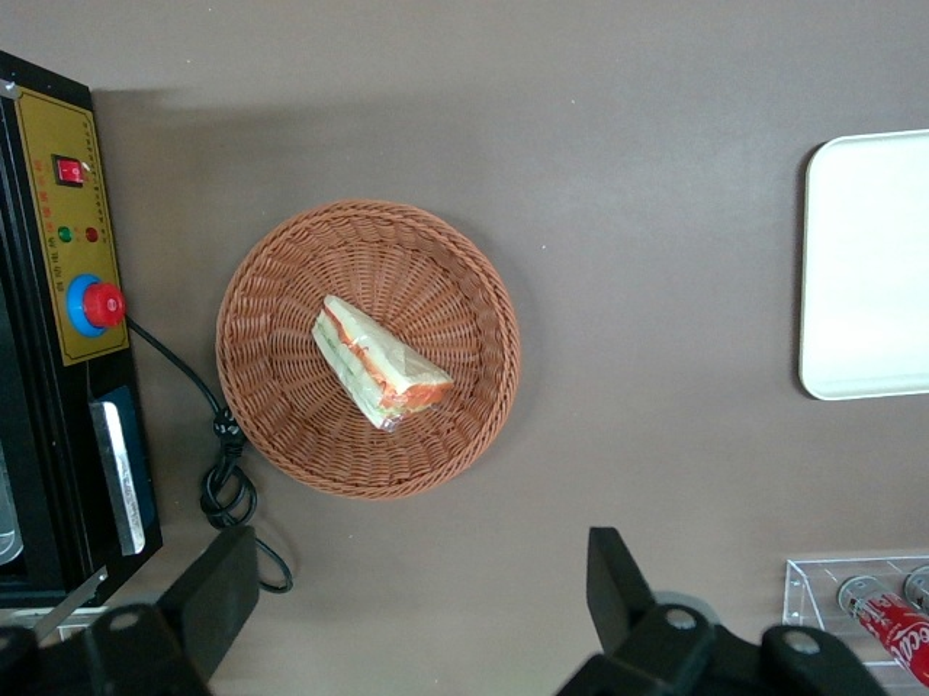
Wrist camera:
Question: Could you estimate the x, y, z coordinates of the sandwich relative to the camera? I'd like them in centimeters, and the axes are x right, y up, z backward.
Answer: (-7.5, -0.8, -48.6)

